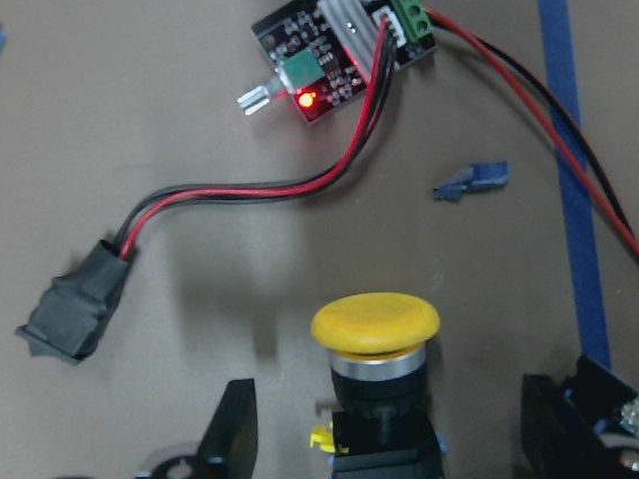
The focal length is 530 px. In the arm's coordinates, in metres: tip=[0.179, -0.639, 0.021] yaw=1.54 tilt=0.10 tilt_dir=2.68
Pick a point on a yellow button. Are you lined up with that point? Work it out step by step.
Yellow button: pixel (366, 322)
Spot straight below the gripper: (385, 397)
Gap right in the image ≈ -0.007 m
Gap up in the image ≈ 0.024 m
Image right, in the arm's axes = (cos(yaw), sin(yaw)) = (cos(1.54), sin(1.54)) = (0.031, 1.000)
Image up, in the arm's axes = (-sin(yaw), cos(yaw)) = (-1.000, 0.031)
Move = gap right × image right + gap up × image up = -0.007 × (0.031, 1.000) + 0.024 × (-1.000, 0.031) = (-0.024, -0.006) m
Goal = tip + move = (0.179, -0.639) + (-0.024, -0.006) = (0.155, -0.645) m
Distance to move = √((-0.024)² + (-0.006)²) = 0.025 m
Lined up (within 0.02 m)? 0.025 ≥ 0.02, so no
